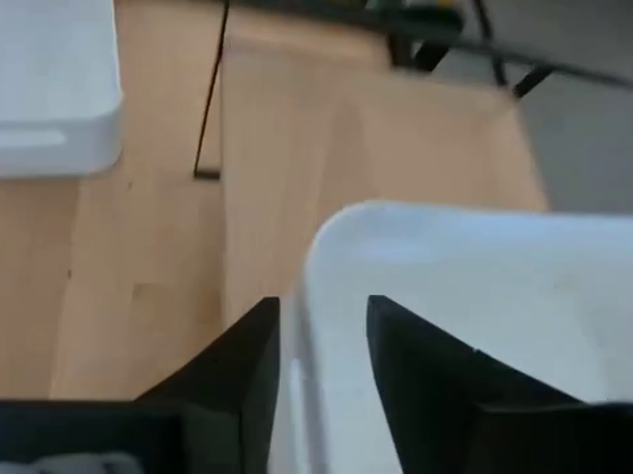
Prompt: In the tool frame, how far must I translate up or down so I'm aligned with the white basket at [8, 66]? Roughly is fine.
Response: Up: 3 in

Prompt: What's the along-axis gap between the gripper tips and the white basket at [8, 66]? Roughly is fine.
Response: 11 in

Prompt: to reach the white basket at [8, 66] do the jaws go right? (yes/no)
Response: No

